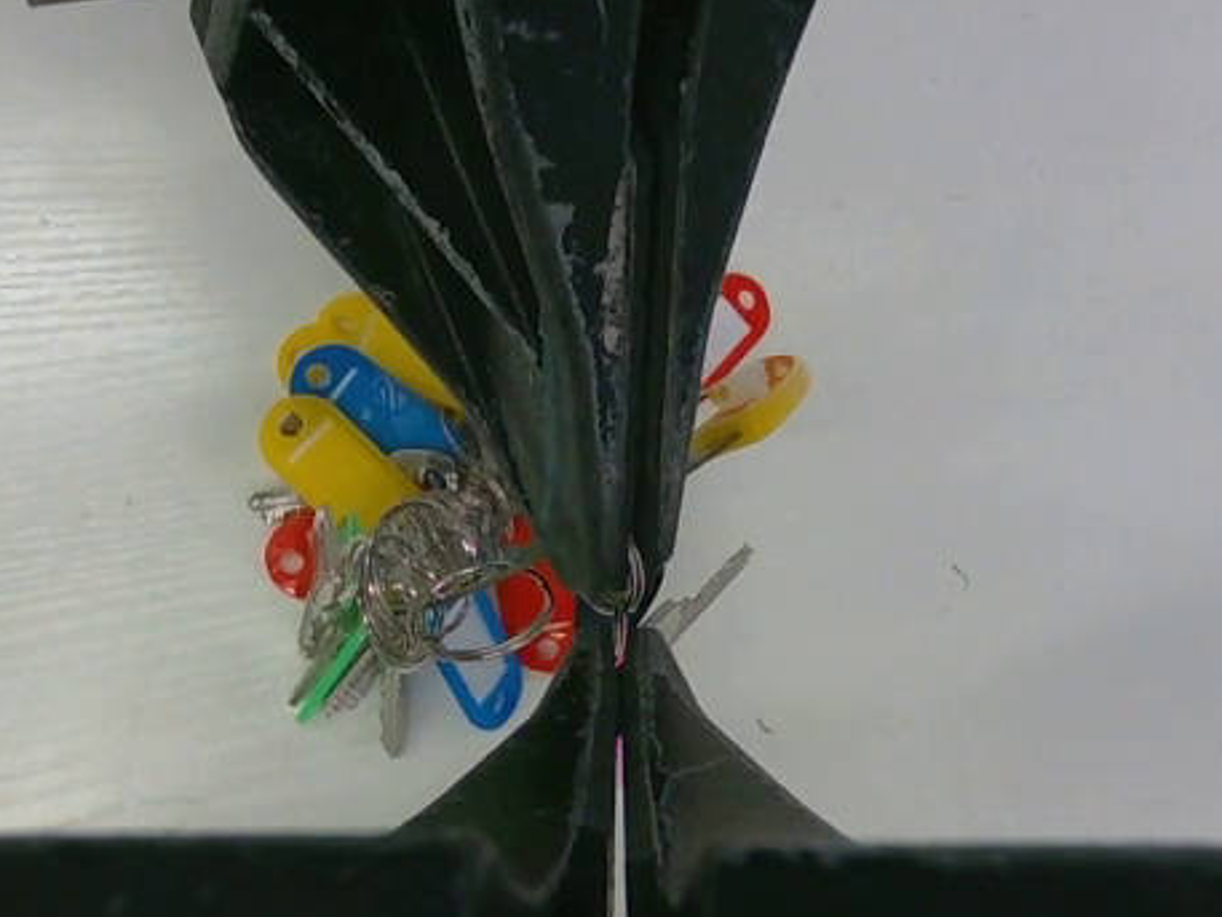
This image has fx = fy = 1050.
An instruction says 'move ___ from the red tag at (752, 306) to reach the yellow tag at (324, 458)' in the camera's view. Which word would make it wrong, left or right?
Right
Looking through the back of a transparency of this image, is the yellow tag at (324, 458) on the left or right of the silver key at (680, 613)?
Right
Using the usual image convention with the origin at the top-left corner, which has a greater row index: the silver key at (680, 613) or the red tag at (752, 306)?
The silver key
